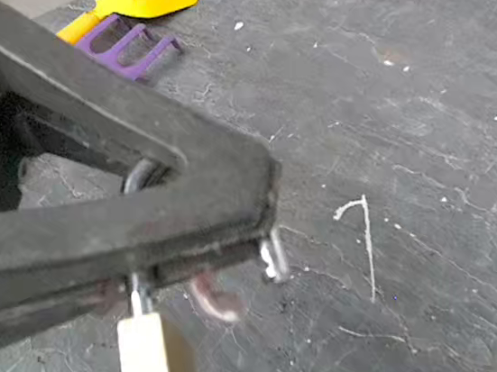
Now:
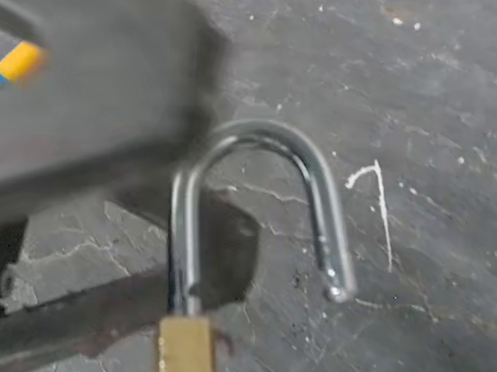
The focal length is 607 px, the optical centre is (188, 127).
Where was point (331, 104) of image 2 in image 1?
[322, 138]
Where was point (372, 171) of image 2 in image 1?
[359, 205]
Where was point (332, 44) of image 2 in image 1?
[325, 80]
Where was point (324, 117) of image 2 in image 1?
[315, 150]
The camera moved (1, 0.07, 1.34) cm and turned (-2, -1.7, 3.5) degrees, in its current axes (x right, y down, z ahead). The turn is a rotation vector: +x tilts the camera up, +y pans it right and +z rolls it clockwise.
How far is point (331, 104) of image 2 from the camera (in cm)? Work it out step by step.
In image 1: (322, 138)
Lens distortion: small
With the camera's turn undone = (322, 138) rotated by (2, 1.7, -3.5) degrees = (341, 108)
Parallax in x = 341 - 331 = 10 px
Pixels from centre = 341 - 188 = 153 px
Depth = (focal length × move right - pixels from centre × move ahead) / parallax = (607 × 1 - 153 × 1.34) / 10 = (607 - 205.02) / 10 = 401.98 / 10 = 40.2 cm
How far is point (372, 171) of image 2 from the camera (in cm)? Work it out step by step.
In image 1: (359, 205)
Lens distortion: small
With the camera's turn undone = (359, 205) rotated by (2, 1.7, -3.5) degrees = (382, 173)
Parallax in x = 382 - 372 = 10 px
Pixels from centre = 382 - 188 = 194 px
Depth = (focal length × move right - pixels from centre × move ahead) / parallax = (607 × 1 - 194 × 1.34) / 10 = (607 - 259.96) / 10 = 347.04 / 10 = 34.7 cm
